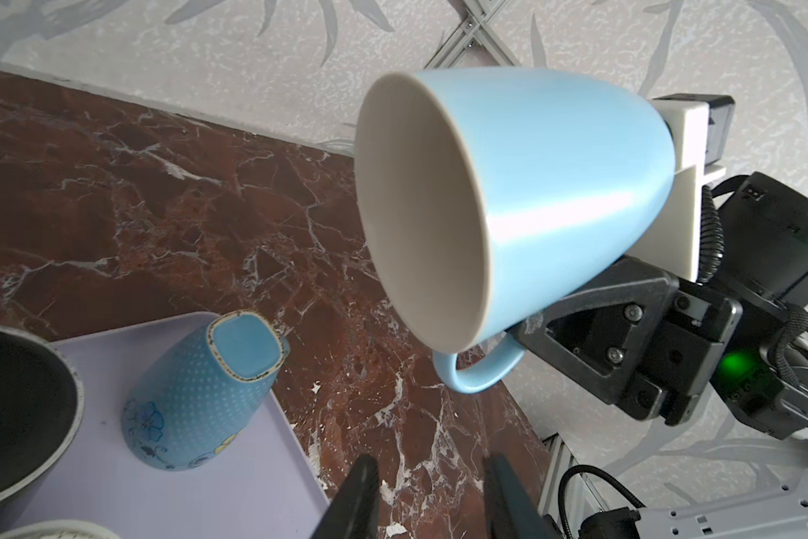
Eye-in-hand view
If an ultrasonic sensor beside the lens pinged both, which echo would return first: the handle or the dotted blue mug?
the handle
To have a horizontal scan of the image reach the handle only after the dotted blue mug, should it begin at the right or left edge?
left
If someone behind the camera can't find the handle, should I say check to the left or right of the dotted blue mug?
right
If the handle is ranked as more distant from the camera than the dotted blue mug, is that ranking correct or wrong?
wrong
